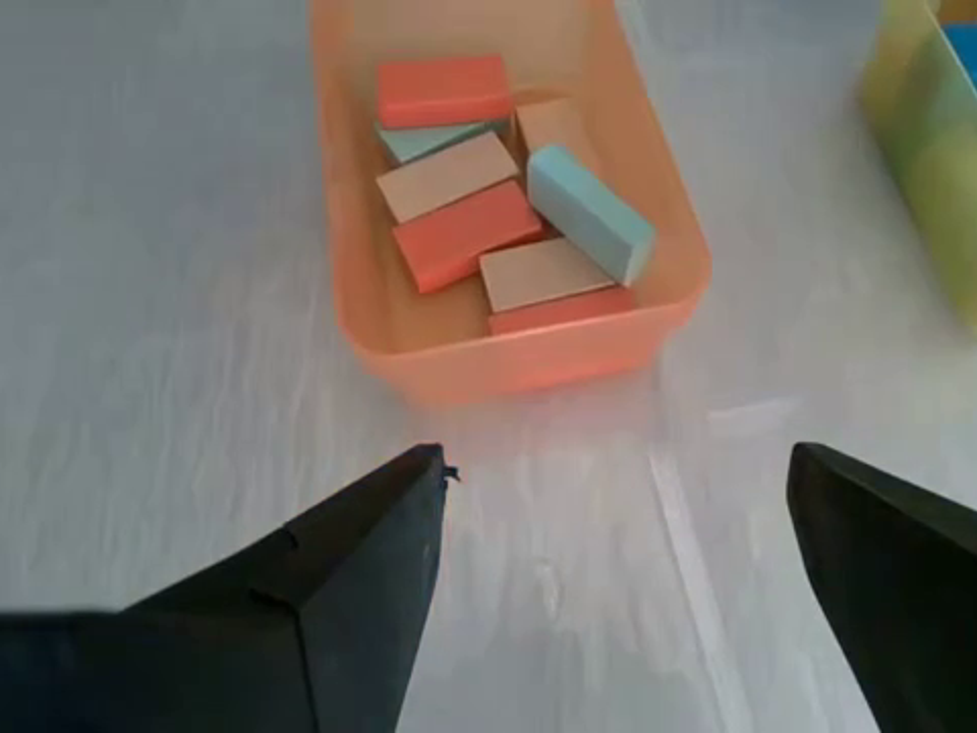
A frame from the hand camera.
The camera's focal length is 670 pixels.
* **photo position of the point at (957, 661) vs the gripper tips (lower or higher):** lower
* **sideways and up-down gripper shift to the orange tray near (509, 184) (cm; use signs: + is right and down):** [-2.8, -2.8]
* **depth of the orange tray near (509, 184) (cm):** 29.7
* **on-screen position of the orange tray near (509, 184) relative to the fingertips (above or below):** above
